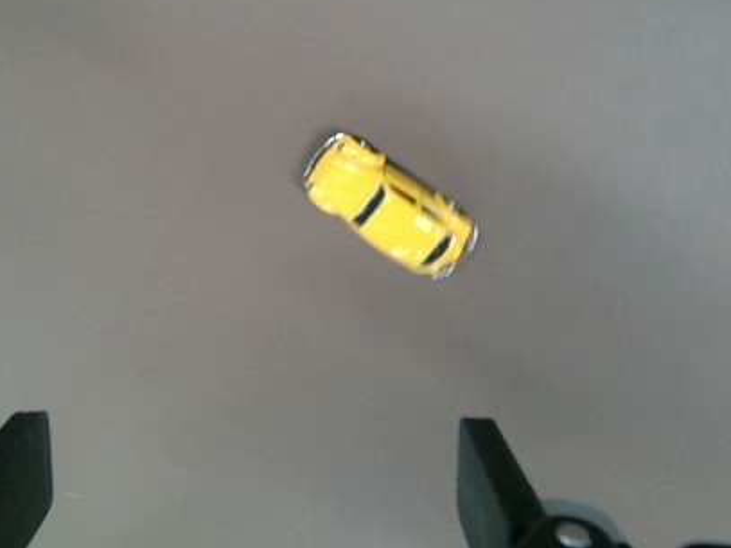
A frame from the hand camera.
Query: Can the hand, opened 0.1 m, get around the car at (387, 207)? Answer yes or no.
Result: Yes.
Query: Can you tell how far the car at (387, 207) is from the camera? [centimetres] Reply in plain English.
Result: In this image, the depth of the car at (387, 207) is roughly 40.5 cm.
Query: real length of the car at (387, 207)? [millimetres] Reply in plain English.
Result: The longest visible dimension of the car at (387, 207) is 110 mm.
